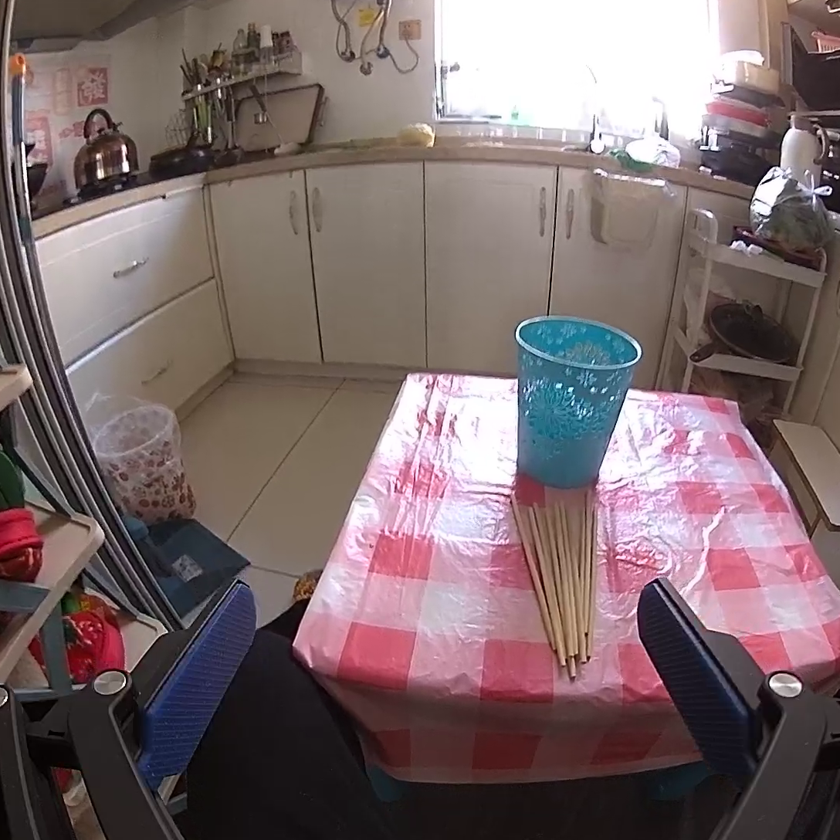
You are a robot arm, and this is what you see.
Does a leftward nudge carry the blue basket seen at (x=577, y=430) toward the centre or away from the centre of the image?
toward the centre

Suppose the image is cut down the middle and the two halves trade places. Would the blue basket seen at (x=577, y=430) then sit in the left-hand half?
yes

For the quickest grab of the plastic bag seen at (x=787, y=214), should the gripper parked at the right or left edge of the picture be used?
right

